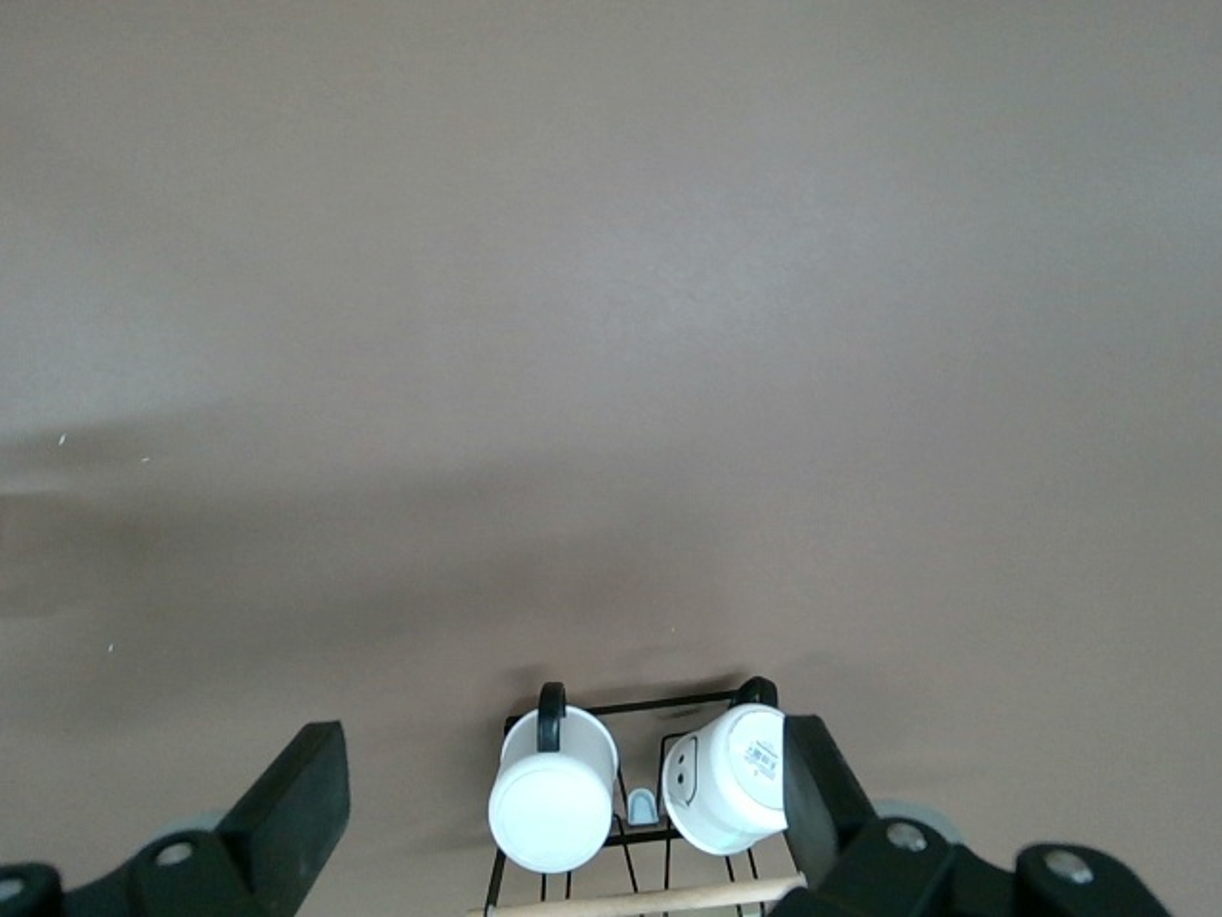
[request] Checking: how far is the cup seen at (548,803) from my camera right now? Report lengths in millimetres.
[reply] 499
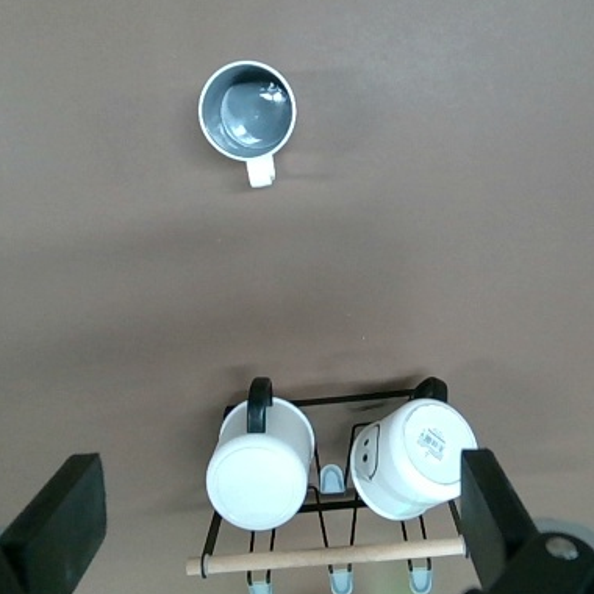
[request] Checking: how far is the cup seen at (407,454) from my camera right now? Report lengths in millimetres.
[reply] 497
